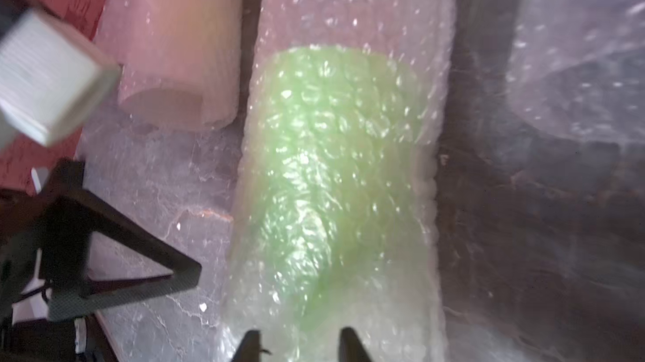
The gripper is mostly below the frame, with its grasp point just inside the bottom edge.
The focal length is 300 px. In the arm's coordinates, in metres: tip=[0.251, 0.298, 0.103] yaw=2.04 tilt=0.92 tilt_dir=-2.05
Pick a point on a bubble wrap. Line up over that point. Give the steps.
Bubble wrap: at (363, 139)
Spot straight below the gripper: (396, 314)
Offset right in the image ≈ 0.015 m (measured parallel to the ground, though from here the point appears left of the landing spot)
Offset up in the image ≈ 0.072 m
Image right, in the arm's axes = (cos(yaw), sin(yaw)) = (cos(2.04), sin(2.04)) = (-0.452, 0.892)
Image up, in the arm's axes = (-sin(yaw), cos(yaw)) = (-0.892, -0.452)
Move = offset right × image right + offset up × image up = 0.015 × (-0.452, 0.892) + 0.072 × (-0.892, -0.452) = (-0.071, -0.019) m
Target = tip + move = (0.251, 0.298) + (-0.071, -0.019) = (0.180, 0.279) m
Length of the move = √((-0.071)² + (-0.019)²) = 0.073 m
Lined up already (within 0.02 m)? 0.073 ≥ 0.02, so no
